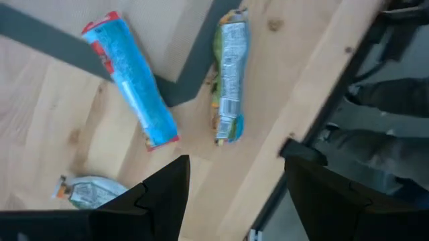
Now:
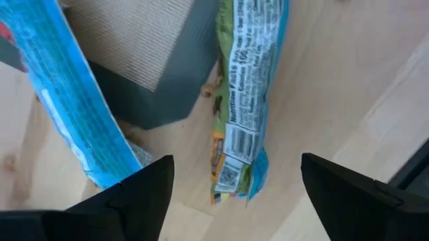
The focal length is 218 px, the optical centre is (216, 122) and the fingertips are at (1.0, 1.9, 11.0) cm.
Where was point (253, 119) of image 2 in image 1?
[235, 93]
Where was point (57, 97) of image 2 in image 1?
[135, 86]
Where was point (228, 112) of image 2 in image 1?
[221, 91]
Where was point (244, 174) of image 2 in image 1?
[232, 124]
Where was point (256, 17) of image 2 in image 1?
[234, 41]
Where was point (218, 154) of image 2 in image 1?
[215, 117]
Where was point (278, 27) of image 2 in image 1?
[245, 46]
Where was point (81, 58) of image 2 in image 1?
[144, 65]
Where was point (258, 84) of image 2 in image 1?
[237, 74]
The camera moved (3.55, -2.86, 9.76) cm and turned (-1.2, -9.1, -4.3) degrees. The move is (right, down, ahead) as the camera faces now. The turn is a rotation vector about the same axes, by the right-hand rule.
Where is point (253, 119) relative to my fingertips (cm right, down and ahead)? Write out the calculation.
Match in image 1: (235, 93)
Lens distortion: small
With the camera's turn undone = (235, 93) rotated by (1.2, 9.1, 4.3) degrees = (273, 90)
Parallax in y = 90 - 119 = -29 px
Pixels from centre = 90 - 122 = -32 px
Depth = (focal length * move down - pixels from centre * move ahead) / parallax = (218 * (-2.86) - (-32) * 9.76) / (-29) = (-623.48 - (-312.32)) / (-29) = -311.16 / (-29) = 10.7 cm
Right of the camera = (x - centre x) * depth / focal length = (253 - 216) * 10.7 / 218 = 1.8 cm
Down from the camera = (y - centre y) * depth / focal length = (119 - 122) * 10.7 / 218 = -0.1 cm
From the fingertips = (right, down, depth) - fingertips = (1.8, -0.1, 10.7) - (1.0, 1.9, 11.0) = (0.8, -2.0, -0.3) cm
Between the fingers? no
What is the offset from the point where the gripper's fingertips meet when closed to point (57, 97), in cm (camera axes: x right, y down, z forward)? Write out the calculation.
Match in image 1: (135, 86)
Lens distortion: small
With the camera's turn undone = (135, 86) rotated by (1.2, 9.1, 4.3) degrees = (175, 78)
Parallax in x = 175 - 57 = 118 px
Pixels from centre = 175 - 216 = -41 px
Depth = (focal length * move right - pixels from centre * move ahead) / parallax = (218 * 3.55 - (-41) * 9.76) / 118 = (773.9 - (-400.16)) / 118 = 1174.06 / 118 = 9.9 cm
Right of the camera = (x - centre x) * depth / focal length = (57 - 216) * 9.9 / 218 = -7.2 cm
Down from the camera = (y - centre y) * depth / focal length = (97 - 122) * 9.9 / 218 = -1.1 cm
From the fingertips = (right, down, depth) - fingertips = (-7.2, -1.1, 9.9) - (1.0, 1.9, 11.0) = (-8.2, -3.0, -1.1) cm
Between the fingers? no
